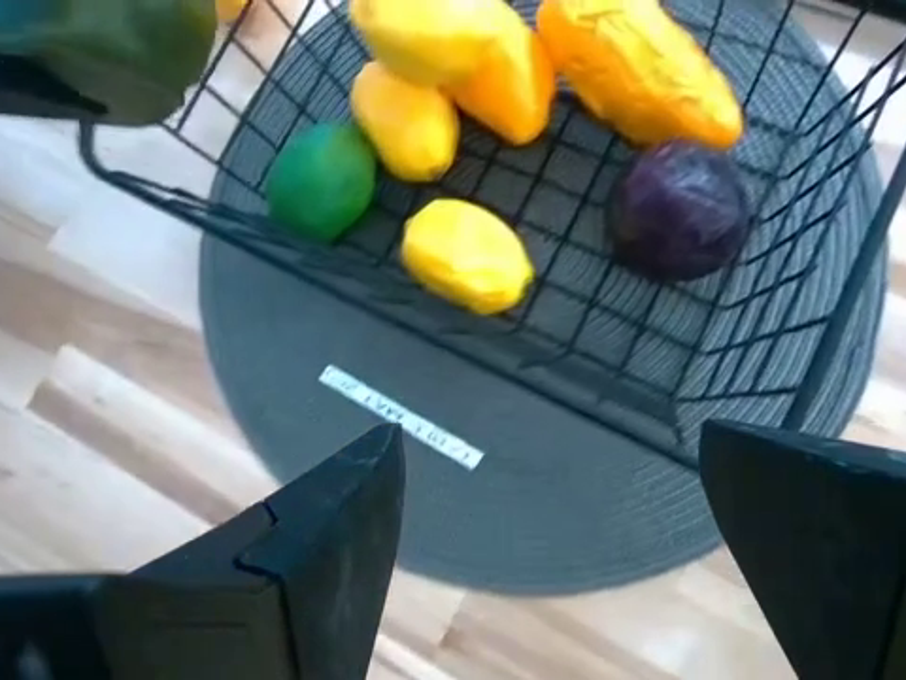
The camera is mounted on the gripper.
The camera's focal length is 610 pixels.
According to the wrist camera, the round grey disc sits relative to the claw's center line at 12 cm down.
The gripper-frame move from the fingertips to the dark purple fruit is 7 cm right, 2 cm up and 18 cm forward.
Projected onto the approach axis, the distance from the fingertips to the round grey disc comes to 17 cm.
